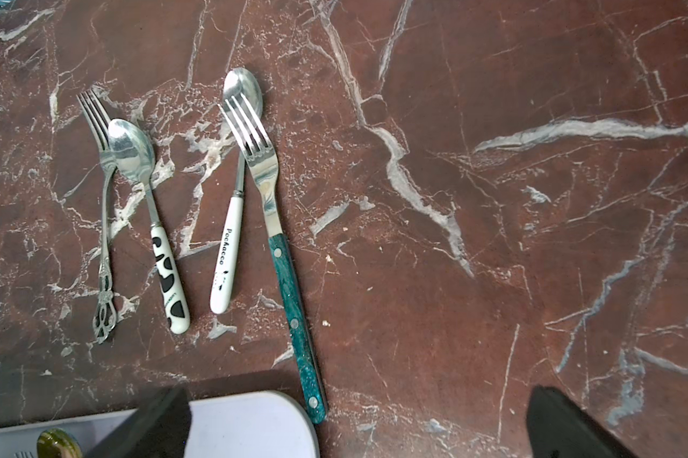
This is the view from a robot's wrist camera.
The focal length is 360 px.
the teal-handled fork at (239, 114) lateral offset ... Left 9.2 cm.
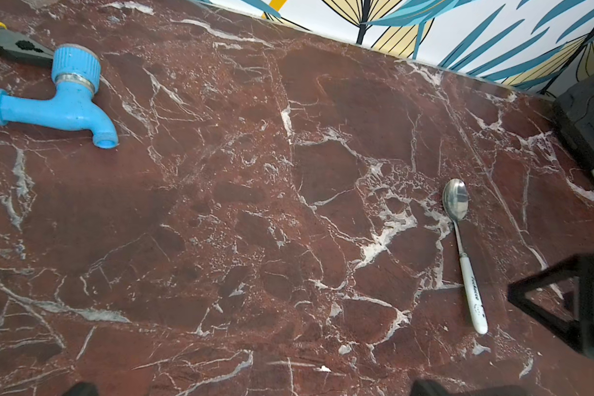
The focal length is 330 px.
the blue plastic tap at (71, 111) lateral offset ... Left 15.2 cm.
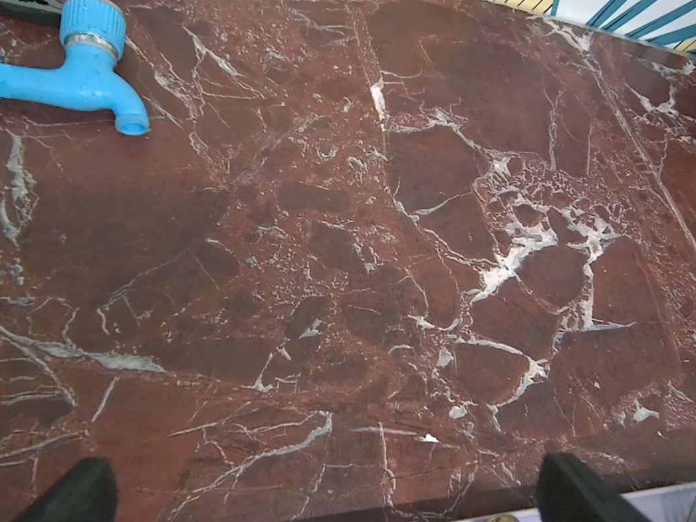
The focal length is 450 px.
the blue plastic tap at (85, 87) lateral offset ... Left 14.8 cm.
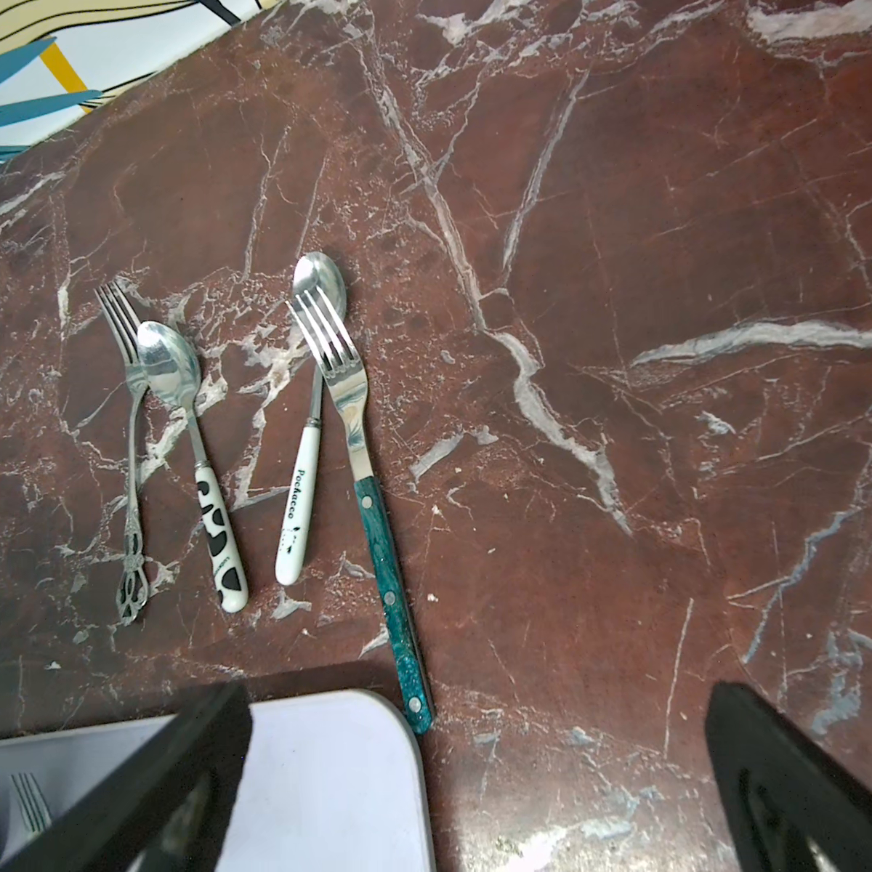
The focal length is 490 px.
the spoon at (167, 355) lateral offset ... Left 19.2 cm.
